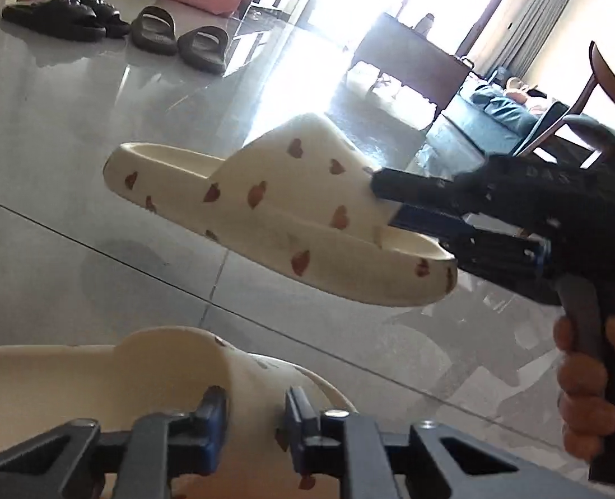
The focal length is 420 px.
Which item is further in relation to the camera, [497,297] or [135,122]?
[497,297]

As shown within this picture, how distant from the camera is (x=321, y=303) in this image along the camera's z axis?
1.213 ft

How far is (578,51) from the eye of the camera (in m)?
3.163

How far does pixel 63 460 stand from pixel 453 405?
362 mm

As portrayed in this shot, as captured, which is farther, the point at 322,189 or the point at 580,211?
the point at 322,189

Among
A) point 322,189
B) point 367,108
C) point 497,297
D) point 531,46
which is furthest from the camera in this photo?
point 531,46

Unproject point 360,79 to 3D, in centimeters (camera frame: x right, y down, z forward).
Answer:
(28.6, -88.0, 202.5)

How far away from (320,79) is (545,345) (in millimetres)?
1121

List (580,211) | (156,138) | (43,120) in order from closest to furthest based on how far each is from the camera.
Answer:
(580,211)
(43,120)
(156,138)

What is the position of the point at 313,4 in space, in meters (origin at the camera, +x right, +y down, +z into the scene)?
(0.123, -2.377, 3.530)

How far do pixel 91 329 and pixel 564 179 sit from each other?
265 mm

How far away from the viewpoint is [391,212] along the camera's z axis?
227 mm

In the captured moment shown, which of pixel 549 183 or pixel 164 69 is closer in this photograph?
pixel 549 183

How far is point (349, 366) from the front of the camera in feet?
1.065

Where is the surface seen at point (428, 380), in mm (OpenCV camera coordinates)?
(115, 119, 366)

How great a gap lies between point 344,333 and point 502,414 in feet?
0.678

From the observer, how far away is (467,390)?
38.6cm

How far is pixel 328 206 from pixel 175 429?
0.153 metres

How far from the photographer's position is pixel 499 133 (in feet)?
7.081

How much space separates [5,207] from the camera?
0.261 m

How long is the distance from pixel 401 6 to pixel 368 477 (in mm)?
4090

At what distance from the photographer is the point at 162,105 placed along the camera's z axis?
55.0 centimetres

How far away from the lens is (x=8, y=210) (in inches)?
10.19
